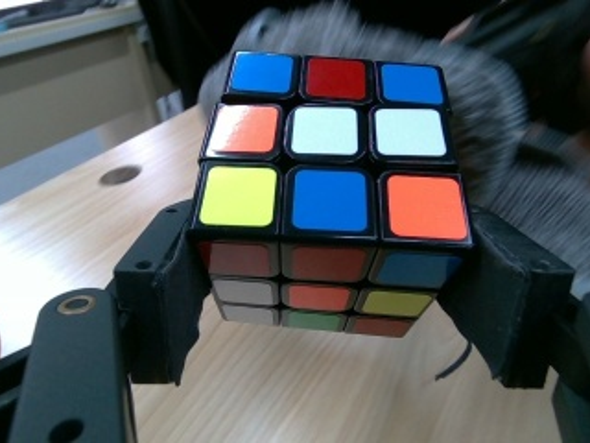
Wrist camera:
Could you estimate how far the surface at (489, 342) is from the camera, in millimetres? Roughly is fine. 81
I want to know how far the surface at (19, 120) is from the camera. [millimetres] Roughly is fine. 1392
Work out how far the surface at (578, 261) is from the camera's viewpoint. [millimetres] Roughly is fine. 149
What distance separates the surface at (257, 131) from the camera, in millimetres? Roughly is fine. 95
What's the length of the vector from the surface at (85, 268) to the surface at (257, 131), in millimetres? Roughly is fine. 288
